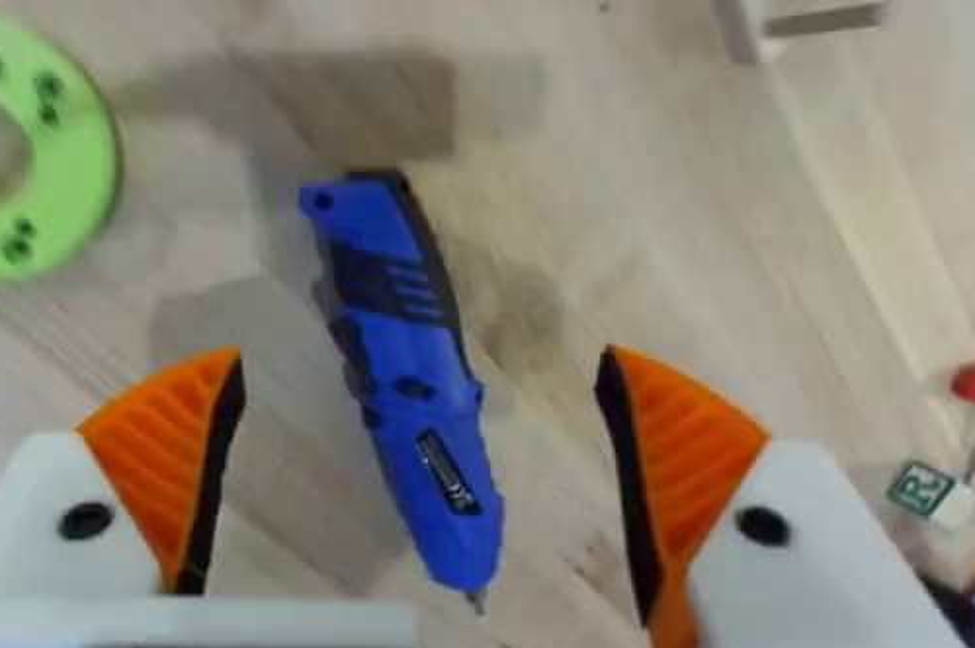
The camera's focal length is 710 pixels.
Q: Tell me how far into the scene the blue screwdriver sits, measured from the camera.
A: 30.5 cm or so.
Q: Grasp planning: width of the blue screwdriver?
A: 4.9 cm
